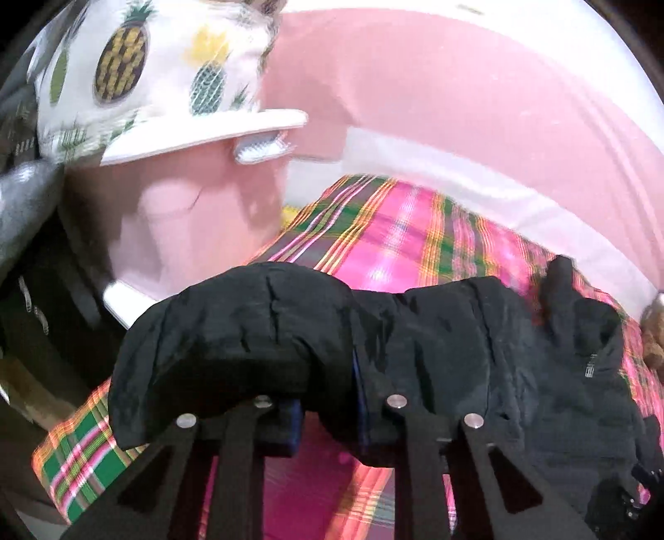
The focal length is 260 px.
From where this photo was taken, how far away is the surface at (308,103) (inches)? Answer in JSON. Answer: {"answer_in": 26.8}
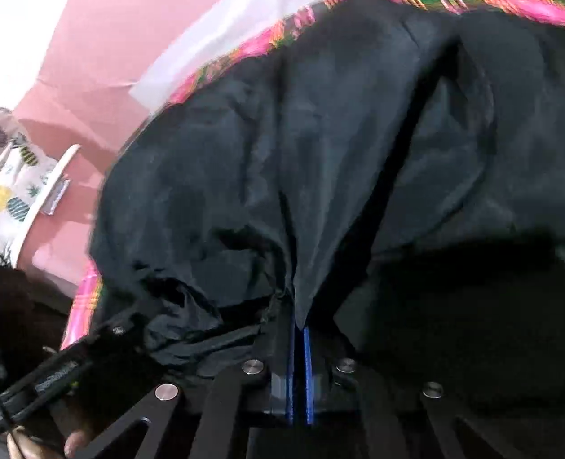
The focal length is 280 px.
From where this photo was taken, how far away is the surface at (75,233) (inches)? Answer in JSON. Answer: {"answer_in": 23.1}
